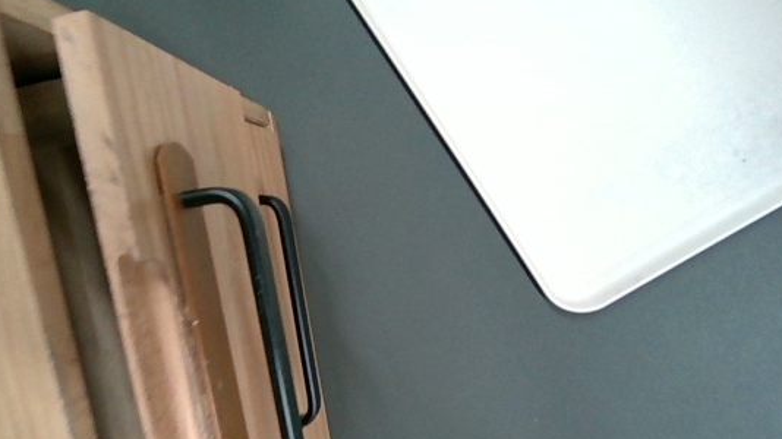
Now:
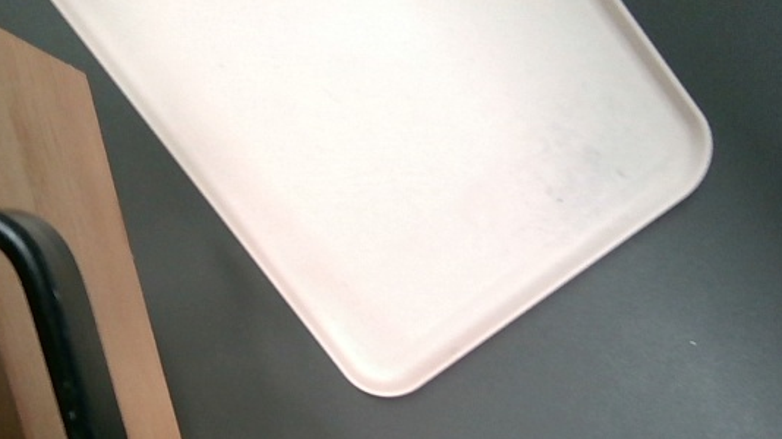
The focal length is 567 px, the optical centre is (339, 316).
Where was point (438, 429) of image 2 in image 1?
[614, 342]
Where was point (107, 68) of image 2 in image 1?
[375, 35]
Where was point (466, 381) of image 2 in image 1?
[643, 305]
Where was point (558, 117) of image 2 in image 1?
[753, 91]
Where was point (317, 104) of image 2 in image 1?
[547, 73]
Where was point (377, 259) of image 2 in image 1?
[581, 202]
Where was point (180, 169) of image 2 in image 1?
[426, 120]
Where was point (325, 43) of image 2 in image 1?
[560, 22]
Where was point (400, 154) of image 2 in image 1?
[612, 116]
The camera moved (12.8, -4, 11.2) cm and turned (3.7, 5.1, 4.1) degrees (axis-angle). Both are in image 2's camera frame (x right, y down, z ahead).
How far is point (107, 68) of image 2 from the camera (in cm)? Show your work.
Same point in image 1: (375, 35)
Lens distortion: small
Corrected for the turn = (375, 35) rotated by (-3.7, -5.1, -4.1) degrees = (306, 79)
Parallax in x = 306 - 107 = 199 px
Pixels from centre = 306 - 339 = -33 px
Depth = (focal length · move right - pixels from centre · move ahead) / parallax = (567 · 12.8 - (-33) · 11.2) / 199 = (7257.6 - (-369.6)) / 199 = 7627.2 / 199 = 38.3 cm
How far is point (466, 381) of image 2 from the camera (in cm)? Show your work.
Same point in image 1: (643, 305)
Lens distortion: small
Corrected for the turn = (643, 305) rotated by (-3.7, -5.1, -4.1) degrees = (581, 322)
Parallax in x = 581 - 466 = 115 px
Pixels from centre = 581 - 339 = 242 px
Depth = (focal length · move right - pixels from centre · move ahead) / parallax = (567 · 12.8 - 242 · 11.2) / 115 = (7257.6 - 2710.4) / 115 = 4547.2 / 115 = 39.5 cm
